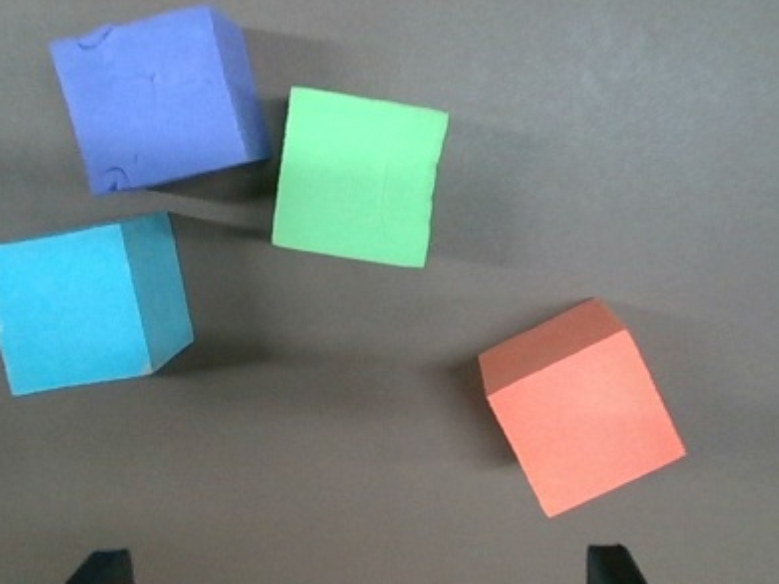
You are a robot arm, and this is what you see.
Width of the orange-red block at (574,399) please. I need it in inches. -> 2.4 inches
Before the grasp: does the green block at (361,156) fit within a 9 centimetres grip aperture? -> yes
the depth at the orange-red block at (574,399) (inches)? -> 12.0 inches
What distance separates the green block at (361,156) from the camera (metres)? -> 0.287 metres
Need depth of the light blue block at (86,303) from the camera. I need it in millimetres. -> 299 millimetres
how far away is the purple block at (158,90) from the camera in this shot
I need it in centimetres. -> 28.5 centimetres
